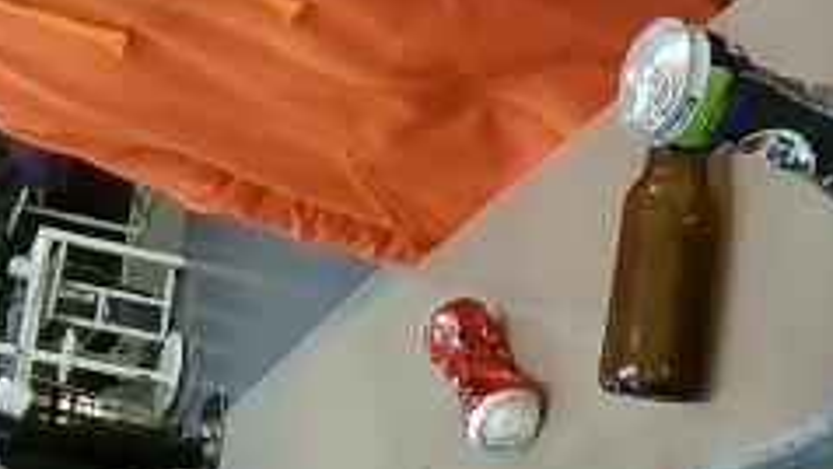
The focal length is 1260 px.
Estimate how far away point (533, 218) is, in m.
0.887
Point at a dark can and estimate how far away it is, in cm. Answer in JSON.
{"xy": [694, 92], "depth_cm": 51.8}
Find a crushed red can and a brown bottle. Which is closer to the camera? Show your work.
Crushed red can: pixel (498, 400), depth: about 81.3 cm
Brown bottle: pixel (656, 355), depth: about 66.3 cm
Compare the depths: 66.3 < 81.3
Closer: brown bottle
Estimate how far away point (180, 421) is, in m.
5.701
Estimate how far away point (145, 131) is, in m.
0.958
